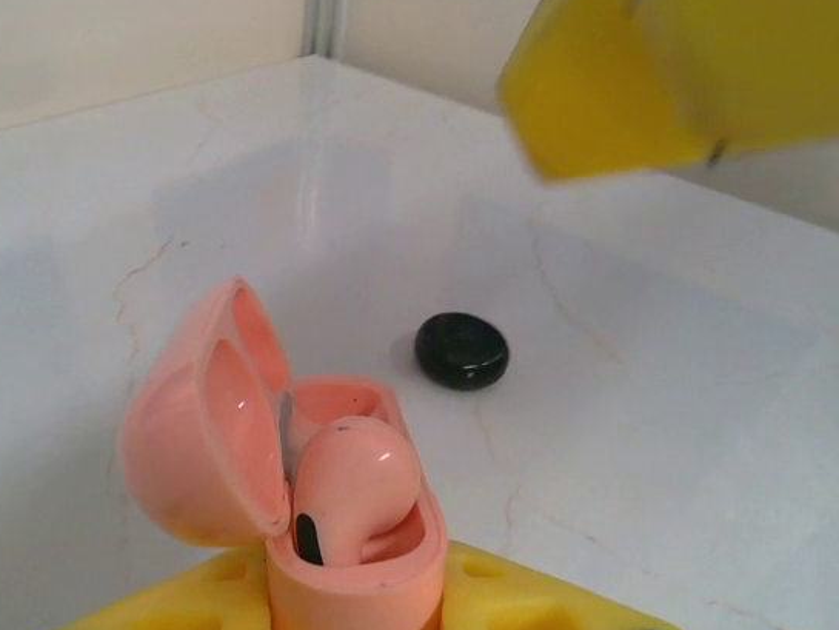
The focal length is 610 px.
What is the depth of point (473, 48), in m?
0.677
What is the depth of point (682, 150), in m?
0.074
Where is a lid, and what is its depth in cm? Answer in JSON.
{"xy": [200, 441], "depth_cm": 6.1}
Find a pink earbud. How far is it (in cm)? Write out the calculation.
Location: (357, 481)
Opposite edges: (294, 492), (417, 492)
Span in pixels = 417 - 294 = 123 px
True span ≈ 1.5 cm
Distance from the camera = focal length * true span / span in pixels = 610 * 1.5 / 123 = 7.4 cm
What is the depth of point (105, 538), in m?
0.224
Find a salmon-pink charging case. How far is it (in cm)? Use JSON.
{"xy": [354, 627], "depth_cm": 6.3}
